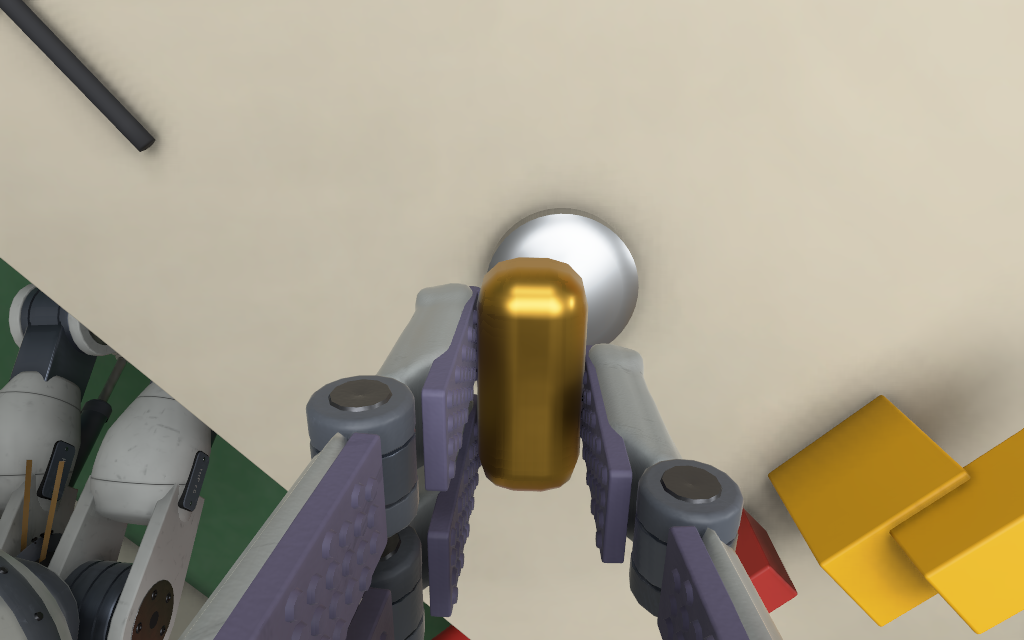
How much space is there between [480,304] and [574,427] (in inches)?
1.26

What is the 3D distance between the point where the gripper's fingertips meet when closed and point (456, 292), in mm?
29

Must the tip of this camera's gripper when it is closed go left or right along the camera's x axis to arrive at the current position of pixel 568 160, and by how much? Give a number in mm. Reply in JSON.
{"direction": "right", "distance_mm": 29}

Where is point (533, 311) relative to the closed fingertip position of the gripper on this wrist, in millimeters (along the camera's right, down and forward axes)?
(1, -22, -10)

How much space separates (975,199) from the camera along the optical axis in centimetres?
37.7

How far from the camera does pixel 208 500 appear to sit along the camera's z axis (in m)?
1.38

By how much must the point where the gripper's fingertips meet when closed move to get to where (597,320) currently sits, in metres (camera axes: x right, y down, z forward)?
(0.047, -0.020, 0.254)

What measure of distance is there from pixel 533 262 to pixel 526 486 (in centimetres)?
4.7

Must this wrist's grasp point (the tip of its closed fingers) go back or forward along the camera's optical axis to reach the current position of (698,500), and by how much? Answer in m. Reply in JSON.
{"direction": "back", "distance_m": 0.040}

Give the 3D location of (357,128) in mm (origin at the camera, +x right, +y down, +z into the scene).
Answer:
(-89, -110, 376)

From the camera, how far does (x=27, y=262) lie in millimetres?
411

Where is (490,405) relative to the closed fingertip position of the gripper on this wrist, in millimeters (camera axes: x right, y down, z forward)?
(-8, -3, 0)

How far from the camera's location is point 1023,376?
1.357ft

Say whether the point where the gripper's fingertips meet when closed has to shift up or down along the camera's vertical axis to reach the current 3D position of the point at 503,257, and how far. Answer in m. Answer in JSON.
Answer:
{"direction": "up", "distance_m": 0.056}

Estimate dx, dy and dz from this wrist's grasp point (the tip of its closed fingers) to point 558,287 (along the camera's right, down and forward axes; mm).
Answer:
(5, -26, -9)

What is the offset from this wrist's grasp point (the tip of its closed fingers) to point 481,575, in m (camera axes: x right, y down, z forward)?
(-0.026, 0.168, 0.352)

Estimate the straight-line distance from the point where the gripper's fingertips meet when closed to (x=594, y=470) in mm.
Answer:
22

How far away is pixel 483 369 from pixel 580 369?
19 millimetres

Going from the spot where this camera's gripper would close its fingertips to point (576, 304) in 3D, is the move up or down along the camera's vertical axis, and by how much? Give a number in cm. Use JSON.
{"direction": "up", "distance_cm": 2.3}

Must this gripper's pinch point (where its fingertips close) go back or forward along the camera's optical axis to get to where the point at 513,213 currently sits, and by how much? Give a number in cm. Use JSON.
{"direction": "forward", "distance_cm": 25.8}
